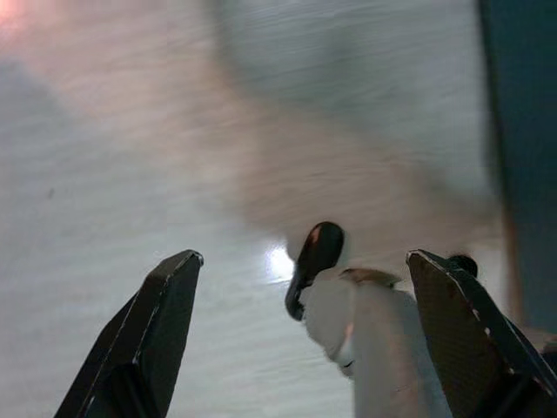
Q1. Say the depth of pixel (293, 381).
A1. around 62.6 centimetres

Q2. How far is pixel (158, 322) from me, looking through this camera?
A2. around 7.5 centimetres

Q3. Who is nearer to the camera, pixel (475, 330) or pixel (274, 298)?
A3. pixel (475, 330)

Q4. Judge whether pixel (246, 313) lies more than 40 centimetres away from the camera.
A4. yes

Q5. how about pixel (128, 230), is it farther than 40 centimetres from the camera
A5. yes

